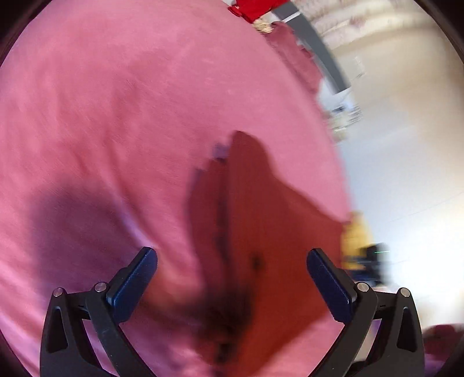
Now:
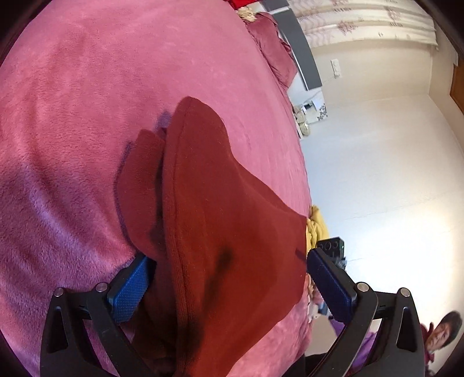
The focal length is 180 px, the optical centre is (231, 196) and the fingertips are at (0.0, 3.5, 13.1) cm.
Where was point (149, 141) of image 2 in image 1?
[212, 169]
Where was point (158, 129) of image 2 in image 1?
[216, 159]
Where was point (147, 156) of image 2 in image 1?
[211, 181]
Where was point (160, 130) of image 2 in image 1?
[218, 160]
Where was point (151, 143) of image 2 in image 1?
[213, 171]
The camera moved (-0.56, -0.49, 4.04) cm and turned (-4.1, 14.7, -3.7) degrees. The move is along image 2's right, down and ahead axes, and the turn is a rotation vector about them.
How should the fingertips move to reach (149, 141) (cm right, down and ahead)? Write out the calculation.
Match in image 1: (212, 169)
Lens distortion: noticeable, but triangulation still works here
Corrected for the turn = (212, 169) rotated by (4.1, -14.7, 3.7) degrees = (165, 151)
Parallax in x = 165 - 149 = 16 px
Pixels from centre = 165 - 231 = -66 px
Depth = (focal length × move right - pixels from centre × move ahead) / parallax = (180 × (-0.56) - (-66) × 4.04) / 16 = (-100.8 - (-266.64)) / 16 = 165.84 / 16 = 10.4 cm
Right of the camera ≈ -5.3 cm
Down from the camera ≈ -3.5 cm
Offset = (right, down, depth) - fingertips = (-5.3, -3.5, 10.4) - (0.0, 3.5, 13.1) = (-5.3, -7.0, -2.7) cm
Is that point where the fingertips would close? no
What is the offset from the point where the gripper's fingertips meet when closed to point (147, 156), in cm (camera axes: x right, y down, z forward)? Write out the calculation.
Match in image 1: (211, 181)
Lens distortion: small
Corrected for the turn = (211, 181) rotated by (4.1, -14.7, 3.7) degrees = (163, 164)
Parallax in x = 163 - 147 = 16 px
Pixels from centre = 163 - 231 = -68 px
Depth = (focal length × move right - pixels from centre × move ahead) / parallax = (180 × (-0.56) - (-68) × 4.04) / 16 = (-100.8 - (-274.72)) / 16 = 173.92 / 16 = 10.9 cm
Right of the camera ≈ -5.6 cm
Down from the camera ≈ -2.7 cm
Offset = (right, down, depth) - fingertips = (-5.6, -2.7, 10.9) - (0.0, 3.5, 13.1) = (-5.6, -6.2, -2.2) cm
Is that point where the fingertips would close? no
